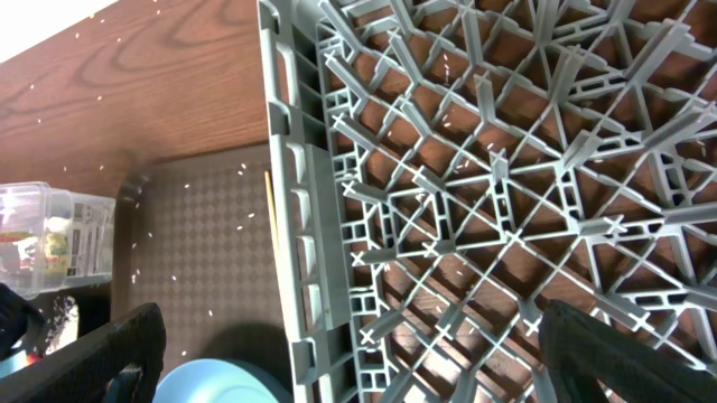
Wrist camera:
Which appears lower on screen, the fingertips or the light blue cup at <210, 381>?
the light blue cup at <210, 381>
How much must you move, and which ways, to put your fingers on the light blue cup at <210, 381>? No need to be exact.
155 millimetres left; 262 millimetres down; 195 millimetres forward
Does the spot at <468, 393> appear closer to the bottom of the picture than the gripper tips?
yes
